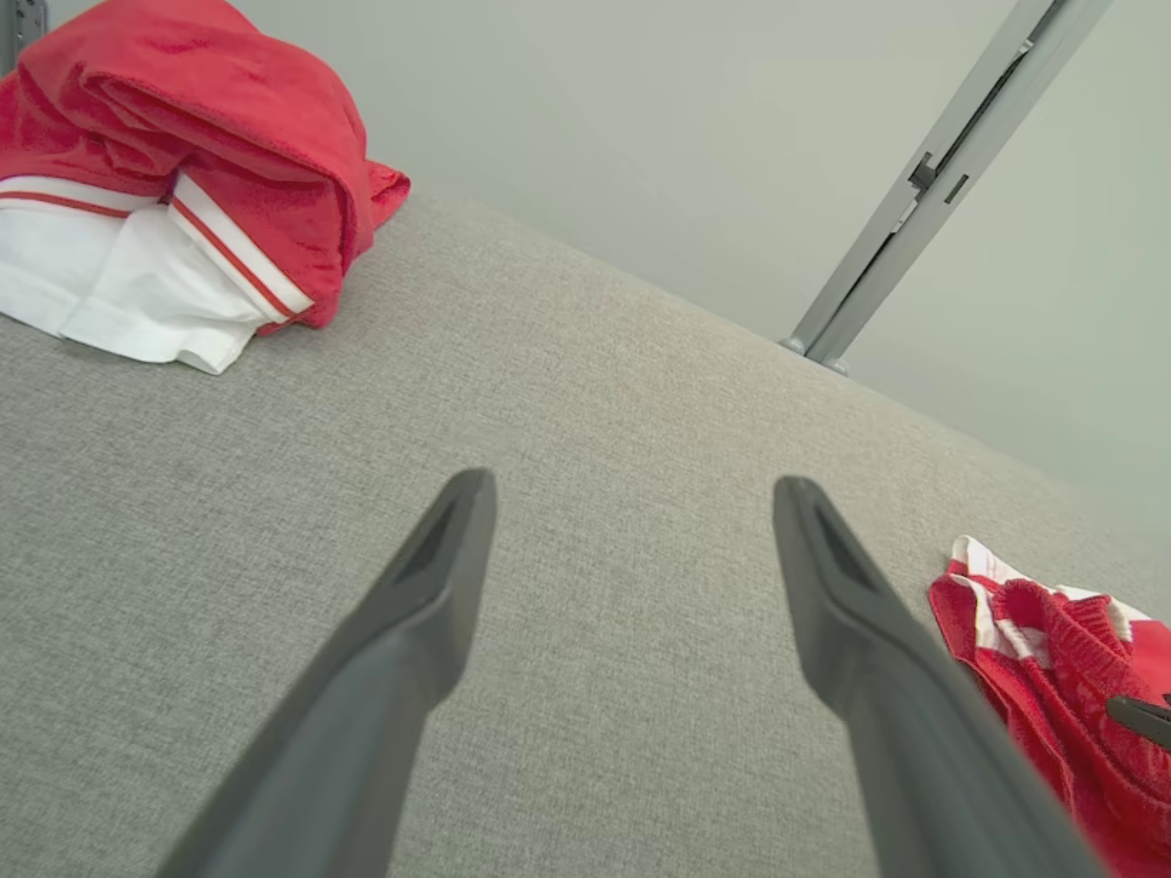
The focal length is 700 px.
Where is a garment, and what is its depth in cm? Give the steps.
Location: (166, 109)
Endpoints: (61, 334), (248, 22)
Apparent span = sqrt((248 - 61)^2 + (334 - 22)^2) = 364 px
Actual span: about 13.8 cm
Distance from the camera = focal length * actual span / apparent span = 700 * 13.8 / 364 = 26.5 cm
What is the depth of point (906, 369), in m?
0.91
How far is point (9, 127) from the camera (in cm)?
28.6
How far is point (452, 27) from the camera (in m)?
0.73
